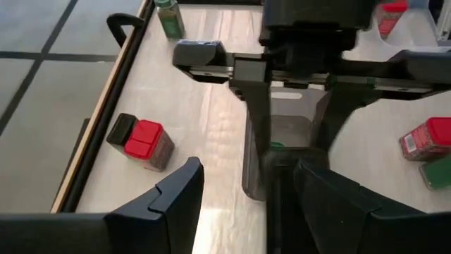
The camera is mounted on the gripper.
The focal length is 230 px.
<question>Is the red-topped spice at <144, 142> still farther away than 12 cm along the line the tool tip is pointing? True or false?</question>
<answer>True.</answer>
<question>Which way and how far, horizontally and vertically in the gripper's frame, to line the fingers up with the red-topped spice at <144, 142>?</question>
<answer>0.144 m to the left, 0.089 m down.</answer>
